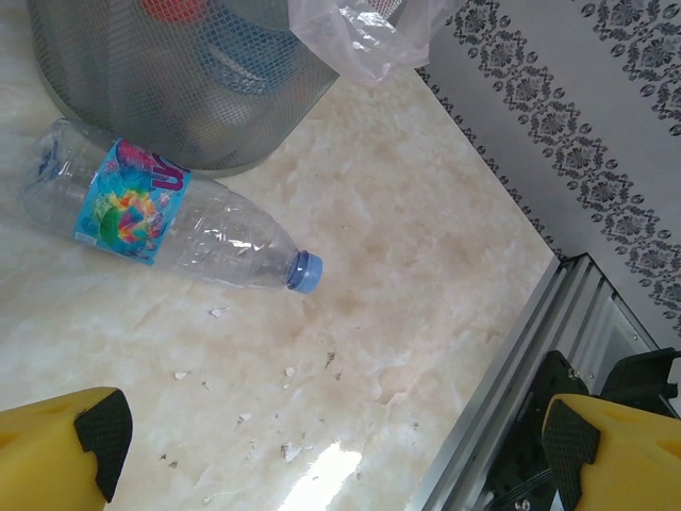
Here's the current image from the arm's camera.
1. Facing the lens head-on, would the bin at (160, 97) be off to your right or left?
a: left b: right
b
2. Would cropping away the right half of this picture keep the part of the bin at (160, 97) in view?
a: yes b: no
a
